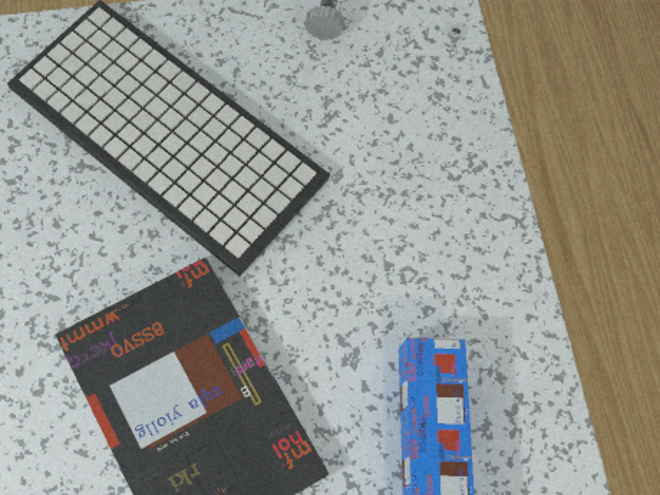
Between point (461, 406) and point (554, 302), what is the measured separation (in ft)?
0.493

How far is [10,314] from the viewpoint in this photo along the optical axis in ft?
2.228

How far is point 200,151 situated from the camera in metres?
0.737

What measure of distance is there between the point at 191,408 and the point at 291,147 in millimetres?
263

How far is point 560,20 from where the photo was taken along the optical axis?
76.28 inches

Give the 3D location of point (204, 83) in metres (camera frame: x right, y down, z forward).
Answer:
(-0.123, -0.159, 0.765)

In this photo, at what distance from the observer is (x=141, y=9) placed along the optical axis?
2.643 feet

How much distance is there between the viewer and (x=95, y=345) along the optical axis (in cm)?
65.8

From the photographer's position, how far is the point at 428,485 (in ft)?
2.053

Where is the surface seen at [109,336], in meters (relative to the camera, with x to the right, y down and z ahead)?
(-0.189, 0.076, 0.661)

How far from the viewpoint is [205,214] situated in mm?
714

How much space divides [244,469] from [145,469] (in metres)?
0.081

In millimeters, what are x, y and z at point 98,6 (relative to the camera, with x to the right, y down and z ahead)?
(-234, -244, 786)

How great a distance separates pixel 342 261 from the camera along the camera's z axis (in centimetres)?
72.9

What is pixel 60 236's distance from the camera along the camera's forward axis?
0.710 m
